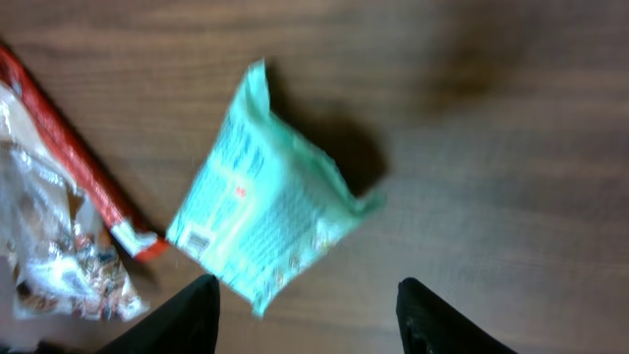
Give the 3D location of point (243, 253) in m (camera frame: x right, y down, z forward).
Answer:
(-0.035, 0.039, 0.161)

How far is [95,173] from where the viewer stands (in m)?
0.197

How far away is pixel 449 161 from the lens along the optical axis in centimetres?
12.7

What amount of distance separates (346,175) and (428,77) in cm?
5.4

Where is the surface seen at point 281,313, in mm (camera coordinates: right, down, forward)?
(-20, 93, 215)

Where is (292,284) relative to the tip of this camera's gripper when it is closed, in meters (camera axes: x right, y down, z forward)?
(-0.012, 0.032, 0.102)

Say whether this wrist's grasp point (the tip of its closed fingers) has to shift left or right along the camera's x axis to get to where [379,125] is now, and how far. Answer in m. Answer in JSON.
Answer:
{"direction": "right", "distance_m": 0.028}

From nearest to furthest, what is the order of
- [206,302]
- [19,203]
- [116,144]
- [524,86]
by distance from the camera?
1. [206,302]
2. [524,86]
3. [116,144]
4. [19,203]

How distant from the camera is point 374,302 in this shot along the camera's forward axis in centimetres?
18.0

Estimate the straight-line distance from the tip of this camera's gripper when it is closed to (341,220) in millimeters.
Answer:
37

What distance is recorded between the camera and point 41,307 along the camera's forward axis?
275 mm

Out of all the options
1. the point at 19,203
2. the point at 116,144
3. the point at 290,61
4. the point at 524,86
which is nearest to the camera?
the point at 524,86

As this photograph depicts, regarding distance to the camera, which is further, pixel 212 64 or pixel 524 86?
pixel 212 64

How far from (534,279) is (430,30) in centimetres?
11.6

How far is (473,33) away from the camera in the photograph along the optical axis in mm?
104

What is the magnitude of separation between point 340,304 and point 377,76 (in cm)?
13.5

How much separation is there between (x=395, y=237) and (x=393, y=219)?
1.0 centimetres

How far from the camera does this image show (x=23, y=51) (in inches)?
6.97

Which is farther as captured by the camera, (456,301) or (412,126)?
(456,301)

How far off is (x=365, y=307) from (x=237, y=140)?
12.3 centimetres

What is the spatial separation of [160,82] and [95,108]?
5.5cm

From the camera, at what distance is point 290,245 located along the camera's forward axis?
0.142 meters

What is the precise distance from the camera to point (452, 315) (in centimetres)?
6.8

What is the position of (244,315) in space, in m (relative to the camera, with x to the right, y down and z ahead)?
(-0.049, 0.102, 0.232)

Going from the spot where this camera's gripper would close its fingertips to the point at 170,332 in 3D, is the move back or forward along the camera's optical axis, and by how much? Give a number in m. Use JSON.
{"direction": "back", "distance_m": 0.030}

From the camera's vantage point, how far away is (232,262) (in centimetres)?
16.9

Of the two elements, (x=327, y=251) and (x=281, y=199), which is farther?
(x=327, y=251)
